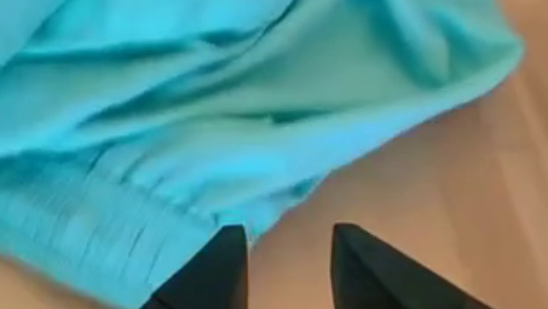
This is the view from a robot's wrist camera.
1. In the actual world, point (439, 19) is how far from point (162, 174) (m)? A rough figure will do.
0.19m
2. Which would the camera see as farther away: point (439, 19) or point (32, 230)?
point (439, 19)
3. At what distance from the camera does point (257, 283) appear (m)? A rough figure will do.
0.26m
4. I want to know how far point (481, 150) is from the camera. Use m. A rough figure will do.
0.35m
5. camera to point (429, 0) distance pls
Use m. A rough figure will do.
0.33m
6. How far from the camera would you say point (4, 58) is (m)? A rough figure will do.
0.19m
7. what depth is point (162, 174) at
Use m. A rough figure will do.
0.23m
